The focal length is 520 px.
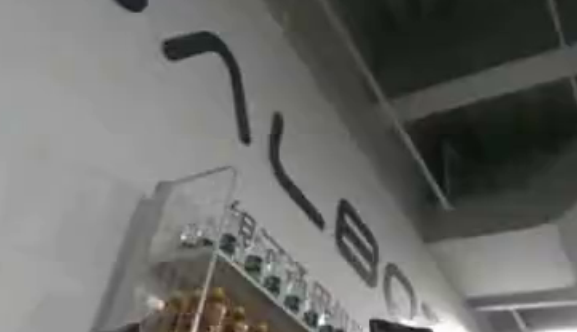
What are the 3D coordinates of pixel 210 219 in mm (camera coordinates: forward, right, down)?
(751, -117, 79)

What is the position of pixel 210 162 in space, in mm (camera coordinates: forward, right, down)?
(887, -137, -6)

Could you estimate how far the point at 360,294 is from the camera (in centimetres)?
120.1

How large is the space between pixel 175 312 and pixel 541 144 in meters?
1.35

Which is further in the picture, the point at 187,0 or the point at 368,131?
the point at 368,131

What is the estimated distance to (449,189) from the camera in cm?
166.2

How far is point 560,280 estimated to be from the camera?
156.9 cm

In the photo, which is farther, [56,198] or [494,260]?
[494,260]

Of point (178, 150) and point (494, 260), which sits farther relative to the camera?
point (494, 260)

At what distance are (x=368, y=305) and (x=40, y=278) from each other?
0.82 meters

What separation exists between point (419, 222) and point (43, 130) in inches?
47.30

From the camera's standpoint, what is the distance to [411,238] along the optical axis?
1.52 meters

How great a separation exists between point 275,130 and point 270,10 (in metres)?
0.30

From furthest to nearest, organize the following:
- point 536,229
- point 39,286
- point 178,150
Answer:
1. point 536,229
2. point 178,150
3. point 39,286

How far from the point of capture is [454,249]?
5.134ft

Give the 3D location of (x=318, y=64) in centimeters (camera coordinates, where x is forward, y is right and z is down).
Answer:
(132.2, 6.8, -24.8)

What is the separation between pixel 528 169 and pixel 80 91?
132.5 centimetres

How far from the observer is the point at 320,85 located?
130.2cm

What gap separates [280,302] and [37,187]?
361mm

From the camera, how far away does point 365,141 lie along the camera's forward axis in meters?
1.42

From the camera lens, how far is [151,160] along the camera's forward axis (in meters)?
0.78

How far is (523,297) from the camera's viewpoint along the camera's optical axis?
1.65 metres

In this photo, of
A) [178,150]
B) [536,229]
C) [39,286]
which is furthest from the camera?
[536,229]
